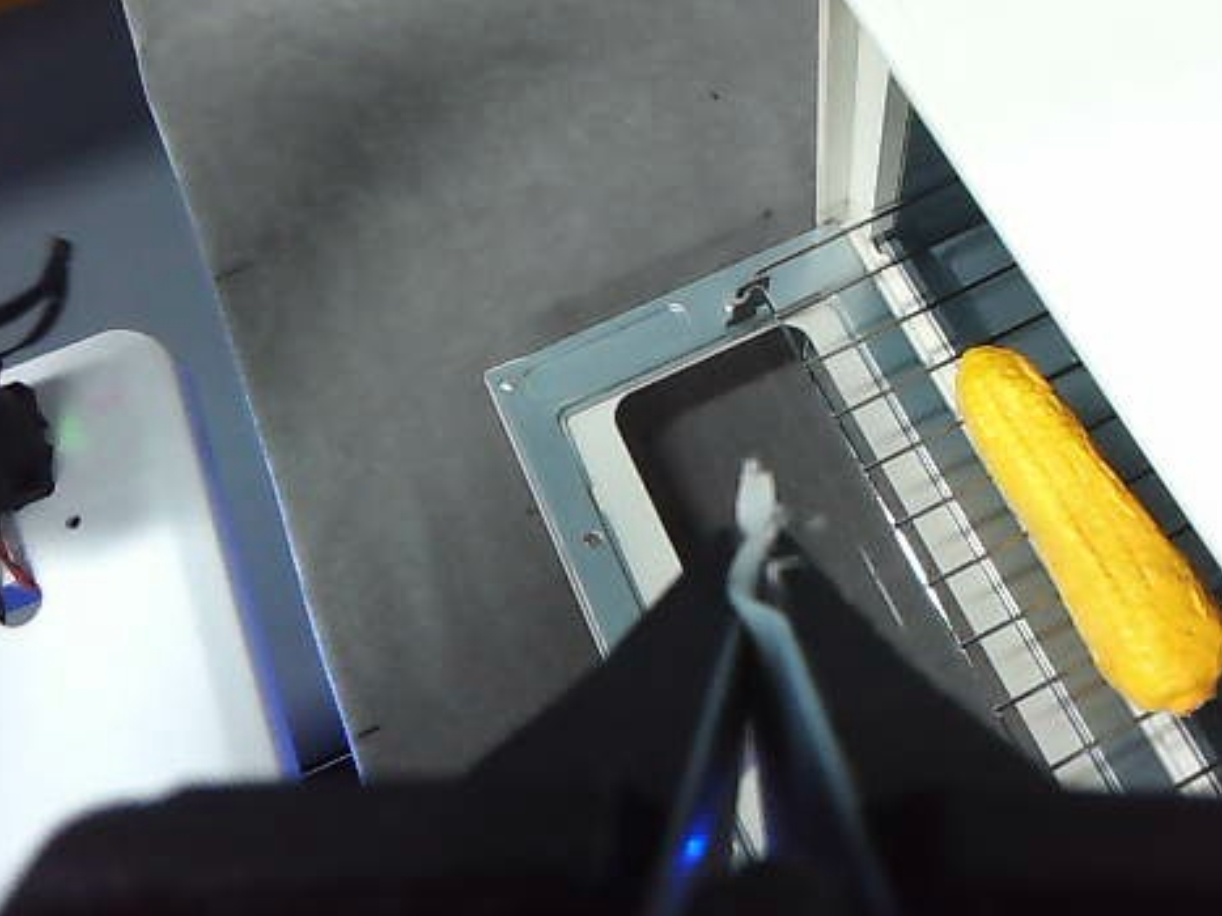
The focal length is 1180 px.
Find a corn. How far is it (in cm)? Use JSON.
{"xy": [1150, 626], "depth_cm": 36.0}
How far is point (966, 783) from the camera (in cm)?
7.9
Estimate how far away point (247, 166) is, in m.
0.565
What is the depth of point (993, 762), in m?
0.082
